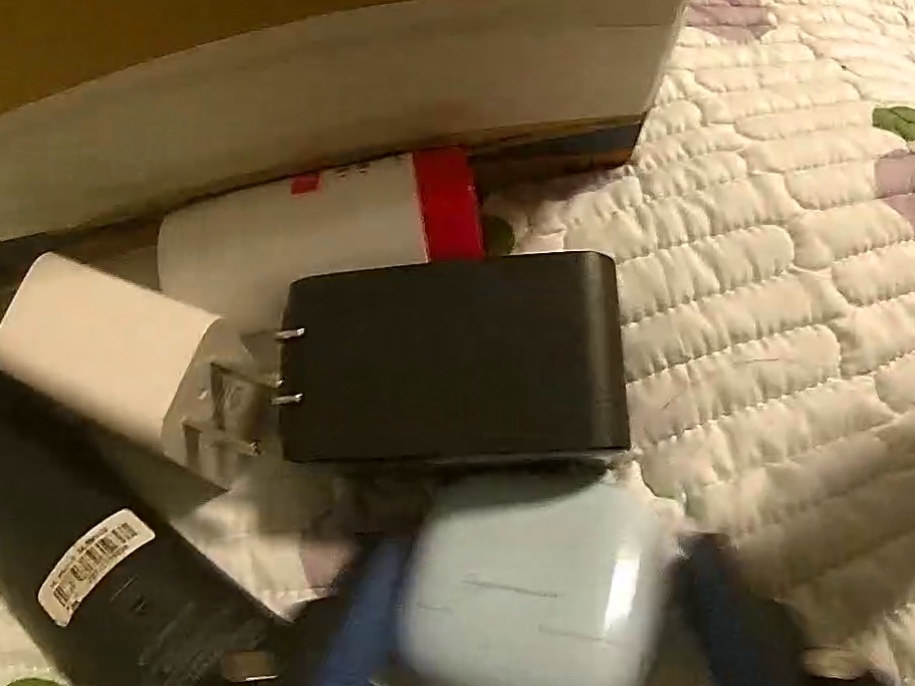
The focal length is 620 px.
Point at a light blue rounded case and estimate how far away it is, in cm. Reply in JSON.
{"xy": [534, 596], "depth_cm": 9.7}
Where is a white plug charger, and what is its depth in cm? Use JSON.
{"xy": [102, 345], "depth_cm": 9.4}
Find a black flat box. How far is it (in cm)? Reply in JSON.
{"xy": [454, 365], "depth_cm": 10.9}
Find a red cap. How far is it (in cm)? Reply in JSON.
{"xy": [448, 206], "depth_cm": 12.9}
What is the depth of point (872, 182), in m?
0.162
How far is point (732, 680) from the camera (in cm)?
7.7
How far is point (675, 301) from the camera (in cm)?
14.6
